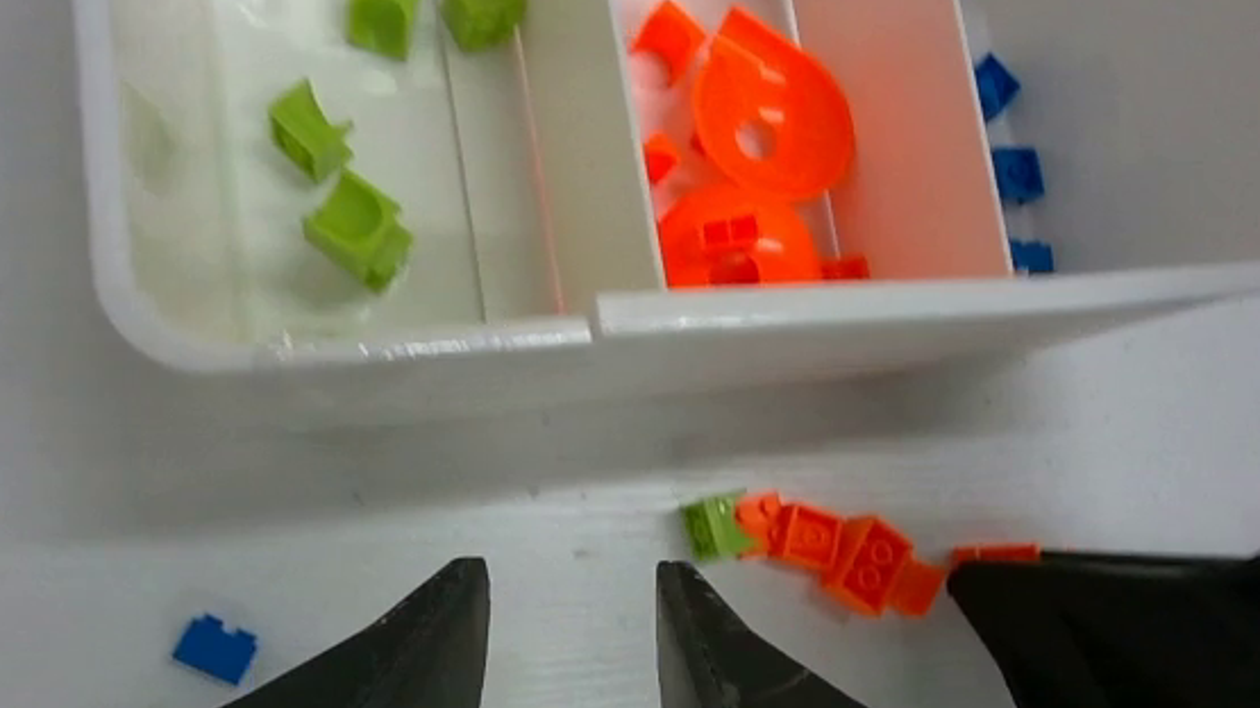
**Question:** Which direction of camera yaw, right or left, would bring the blue lego at column 216, row 652 closer to the middle of the image?
**Answer:** left

**Question:** If the screen darkens row by row starting at the top, which of the green lego at column 484, row 3 or the small orange lego at column 863, row 577 goes dark first?
**Answer:** the green lego

**Question:** If I tell you to grab whichever is farther left in the image, which do you take, the blue lego at column 216, row 652 or the round orange lego at column 773, row 112?
**Answer:** the blue lego

**Question:** Turn the image upside down: which of the small orange lego at column 863, row 577 or the round orange lego at column 773, row 112 would now appear lower?
**Answer:** the round orange lego

**Question:** Panning a tight window horizontally from the green lego at column 484, row 3 toward the small orange lego at column 863, row 577: is that a pan to the right or left?
**Answer:** right

**Question:** If the photo is trimmed a little at a time from the top, which of the green lego at column 484, row 3 or the blue lego at column 216, row 652 gets cut off first?
**Answer:** the green lego

